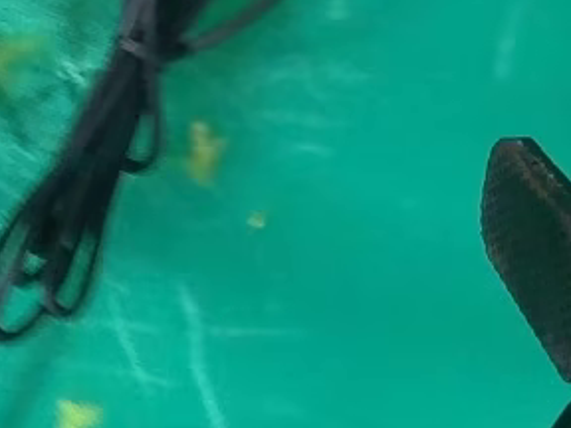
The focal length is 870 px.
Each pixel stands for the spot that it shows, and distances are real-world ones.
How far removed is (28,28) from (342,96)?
0.273 feet

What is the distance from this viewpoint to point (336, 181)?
0.764ft

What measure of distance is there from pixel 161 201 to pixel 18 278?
0.132ft

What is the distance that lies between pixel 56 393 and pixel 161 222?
52 mm

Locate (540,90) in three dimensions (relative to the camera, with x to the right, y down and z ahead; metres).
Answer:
(0.070, -0.035, 0.253)

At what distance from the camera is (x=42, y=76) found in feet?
0.60

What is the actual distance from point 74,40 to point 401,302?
0.13 m

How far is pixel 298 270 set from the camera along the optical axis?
9.42 inches

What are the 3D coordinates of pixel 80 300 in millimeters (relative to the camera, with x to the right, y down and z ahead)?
(-50, 21, 210)

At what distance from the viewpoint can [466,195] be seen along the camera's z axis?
10.11 inches

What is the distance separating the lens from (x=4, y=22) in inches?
6.83

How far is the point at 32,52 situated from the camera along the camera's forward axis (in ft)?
0.59

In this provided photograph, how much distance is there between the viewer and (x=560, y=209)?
132 mm

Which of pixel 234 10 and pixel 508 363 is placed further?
pixel 508 363

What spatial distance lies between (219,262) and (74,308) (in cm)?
3.9

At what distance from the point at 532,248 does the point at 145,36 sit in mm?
87

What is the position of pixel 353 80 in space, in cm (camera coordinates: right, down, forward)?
(1.7, -3.4, 22.3)

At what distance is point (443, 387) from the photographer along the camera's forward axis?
0.28 metres

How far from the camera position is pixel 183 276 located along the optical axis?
0.730 ft
